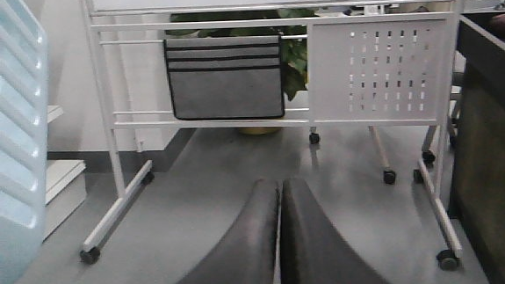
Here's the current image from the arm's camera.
The lateral move that lines the hand up with the basket is 14 cm to the left.
Ignoring sideways offset, the basket is ahead of the fingertips along the tool axis by 11 cm.
